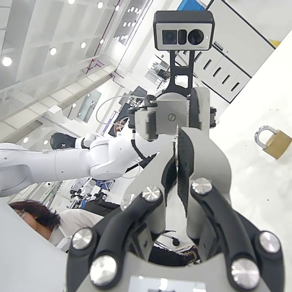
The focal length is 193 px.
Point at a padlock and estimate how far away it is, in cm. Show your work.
Location: (276, 144)
Endpoints: (264, 151), (278, 130)
Size in the image = √((278 − 264)² + (151 − 130)²) = 25 px
Actual size ≈ 4.1 cm
Depth = focal length × actual size ÷ size in the image = 193 × 4.1 ÷ 25 = 31.7 cm
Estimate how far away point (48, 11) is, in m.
3.779
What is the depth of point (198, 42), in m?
0.210
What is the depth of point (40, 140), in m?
4.939
